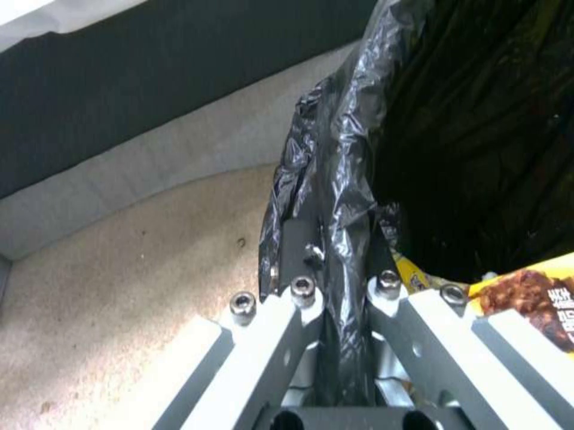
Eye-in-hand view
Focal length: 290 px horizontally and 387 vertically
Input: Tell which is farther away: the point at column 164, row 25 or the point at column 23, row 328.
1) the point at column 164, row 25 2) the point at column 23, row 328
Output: 2
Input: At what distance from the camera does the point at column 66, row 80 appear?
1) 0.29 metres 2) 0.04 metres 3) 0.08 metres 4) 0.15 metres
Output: 1
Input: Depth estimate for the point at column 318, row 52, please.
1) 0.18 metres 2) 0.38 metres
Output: 2
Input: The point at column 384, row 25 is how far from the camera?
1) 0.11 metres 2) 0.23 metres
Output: 1
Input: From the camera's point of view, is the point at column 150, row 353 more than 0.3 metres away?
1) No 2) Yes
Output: 2
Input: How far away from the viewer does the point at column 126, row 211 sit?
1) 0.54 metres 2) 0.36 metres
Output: 1
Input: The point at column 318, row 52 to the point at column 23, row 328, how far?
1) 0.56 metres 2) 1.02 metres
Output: 1
